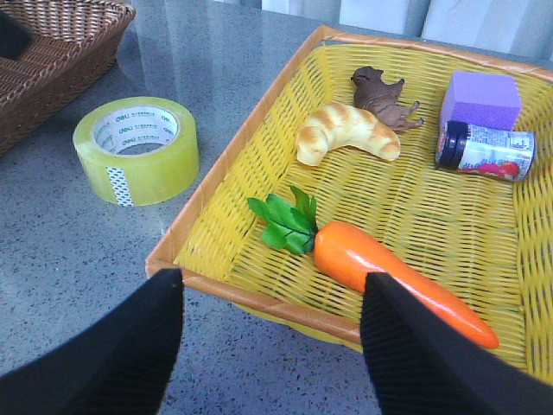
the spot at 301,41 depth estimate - 62.8 cm
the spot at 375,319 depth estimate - 10.5 cm
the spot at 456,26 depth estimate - 62.4 cm
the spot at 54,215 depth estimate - 38.6 cm
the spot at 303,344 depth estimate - 30.5 cm
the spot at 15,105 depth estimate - 41.6 cm
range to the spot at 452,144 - 40.4 cm
